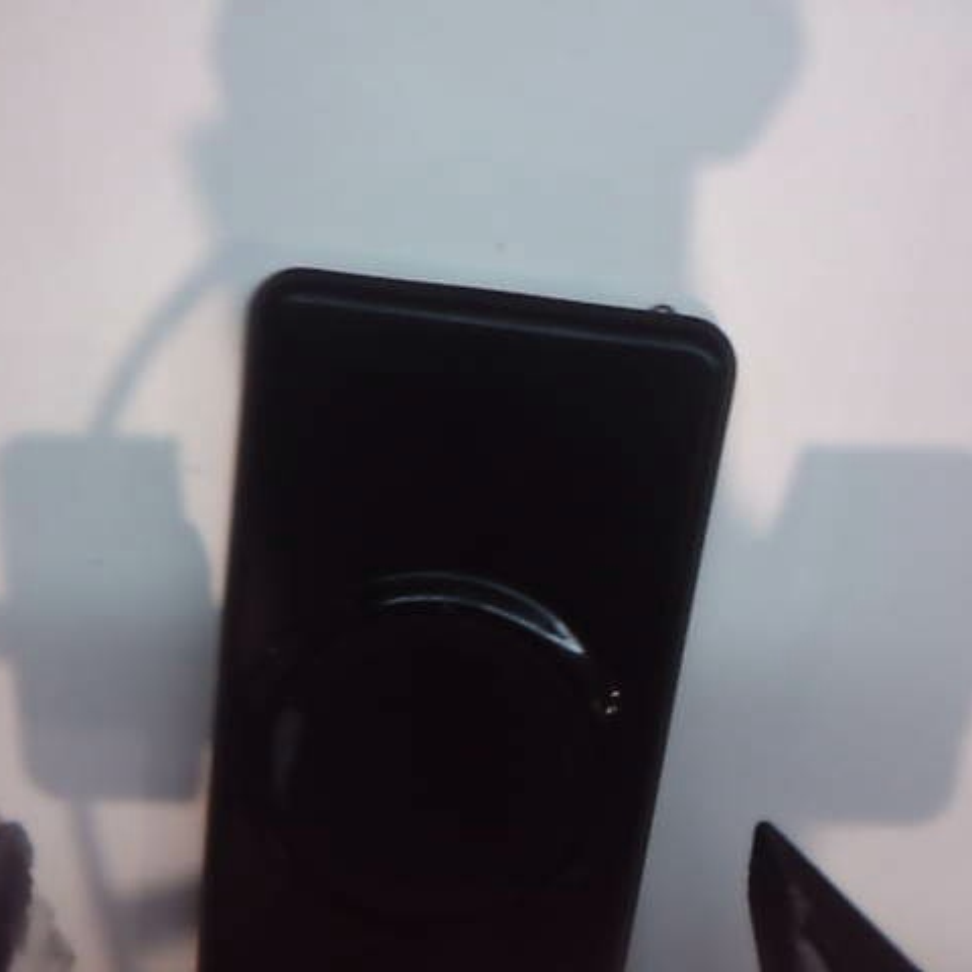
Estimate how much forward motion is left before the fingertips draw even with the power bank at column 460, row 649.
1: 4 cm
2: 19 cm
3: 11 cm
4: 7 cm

1

